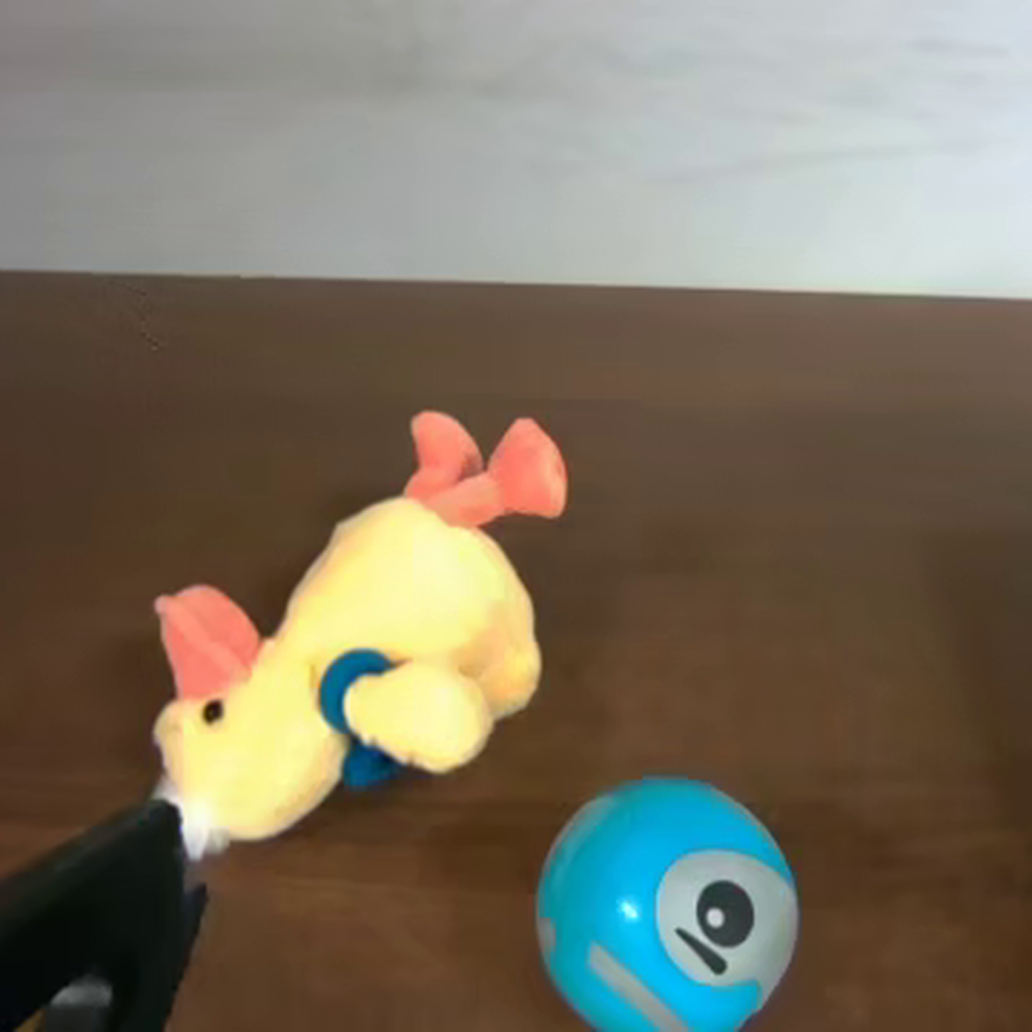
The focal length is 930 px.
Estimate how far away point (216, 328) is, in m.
0.54
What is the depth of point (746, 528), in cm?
38.7
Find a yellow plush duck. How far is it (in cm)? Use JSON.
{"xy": [397, 663], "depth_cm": 25.9}
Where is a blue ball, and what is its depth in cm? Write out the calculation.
Location: (663, 878)
Opposite edges: (537, 905), (795, 905)
Size in pixels = 795 - 537 = 258 px
Real size ≈ 5.5 cm
Distance = focal length · real size / size in pixels = 930 · 5.5 / 258 = 19.8 cm
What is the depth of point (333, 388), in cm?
48.3
